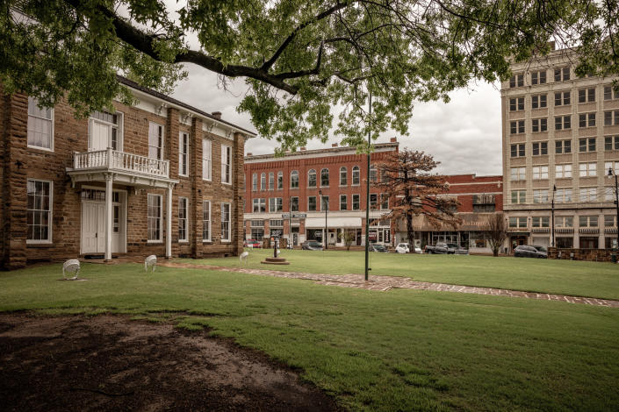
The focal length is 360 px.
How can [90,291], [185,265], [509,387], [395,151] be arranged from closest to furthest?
1. [509,387]
2. [90,291]
3. [185,265]
4. [395,151]

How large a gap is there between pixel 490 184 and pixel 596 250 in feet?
64.0

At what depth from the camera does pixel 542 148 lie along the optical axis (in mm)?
47812

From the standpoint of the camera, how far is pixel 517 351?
529 centimetres

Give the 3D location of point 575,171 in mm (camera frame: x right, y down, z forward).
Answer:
(33560, -4375, 45656)

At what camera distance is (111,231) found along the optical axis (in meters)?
16.1

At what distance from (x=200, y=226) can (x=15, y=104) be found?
1114 cm

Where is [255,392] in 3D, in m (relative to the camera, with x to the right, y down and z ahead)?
(-0.56, 1.96, 3.80)

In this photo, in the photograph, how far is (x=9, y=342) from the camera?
5.16m

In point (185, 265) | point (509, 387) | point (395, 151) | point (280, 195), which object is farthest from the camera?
point (280, 195)

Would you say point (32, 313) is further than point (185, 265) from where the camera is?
No

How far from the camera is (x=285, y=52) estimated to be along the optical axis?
9367mm

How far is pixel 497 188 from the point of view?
164 feet

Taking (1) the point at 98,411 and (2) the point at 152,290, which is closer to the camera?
(1) the point at 98,411

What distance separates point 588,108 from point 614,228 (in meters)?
15.3

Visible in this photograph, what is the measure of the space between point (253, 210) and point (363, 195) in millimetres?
18925

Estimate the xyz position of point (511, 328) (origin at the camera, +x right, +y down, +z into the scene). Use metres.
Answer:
(3.69, 2.24, 6.62)

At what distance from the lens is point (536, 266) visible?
70.8 ft

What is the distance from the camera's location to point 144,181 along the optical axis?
1750cm

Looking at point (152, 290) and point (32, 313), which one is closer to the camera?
point (32, 313)

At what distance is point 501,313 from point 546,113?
50.3 meters

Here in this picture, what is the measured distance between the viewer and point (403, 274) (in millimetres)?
16156

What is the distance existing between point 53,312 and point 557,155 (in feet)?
181
